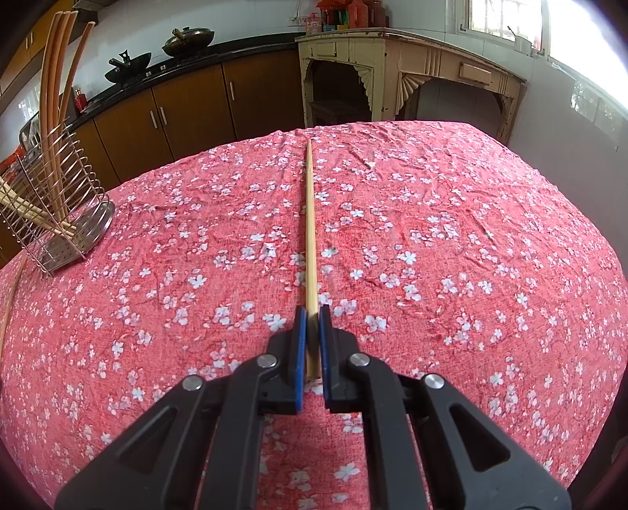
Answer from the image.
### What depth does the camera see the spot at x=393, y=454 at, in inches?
I'd say 1.6 inches.

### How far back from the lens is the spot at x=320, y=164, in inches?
It's about 9.4 inches away.

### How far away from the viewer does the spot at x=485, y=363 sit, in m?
Depth: 0.103 meters.

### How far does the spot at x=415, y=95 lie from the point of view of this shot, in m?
Somewhere near 1.249 meters.

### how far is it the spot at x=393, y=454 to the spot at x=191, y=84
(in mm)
Roughly 1363 millimeters in a straight line.

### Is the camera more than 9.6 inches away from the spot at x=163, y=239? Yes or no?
no

